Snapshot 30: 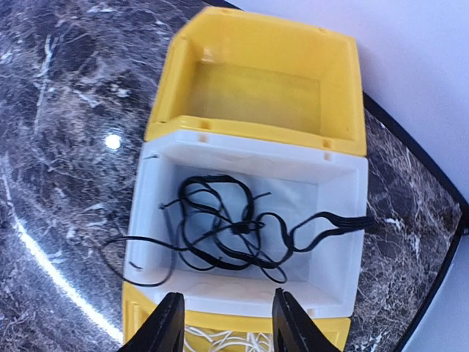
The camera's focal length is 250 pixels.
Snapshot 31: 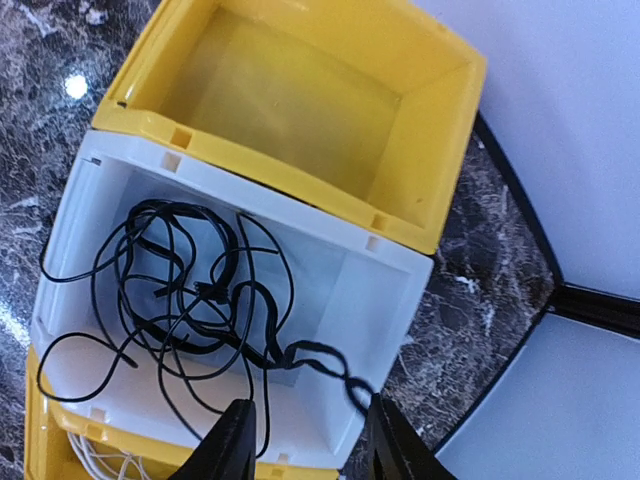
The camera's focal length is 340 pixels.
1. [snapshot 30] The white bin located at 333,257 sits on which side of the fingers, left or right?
right
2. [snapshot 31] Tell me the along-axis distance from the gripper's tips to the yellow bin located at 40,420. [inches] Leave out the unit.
0.5
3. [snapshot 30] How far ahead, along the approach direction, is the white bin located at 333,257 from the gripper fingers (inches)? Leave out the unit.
2.9
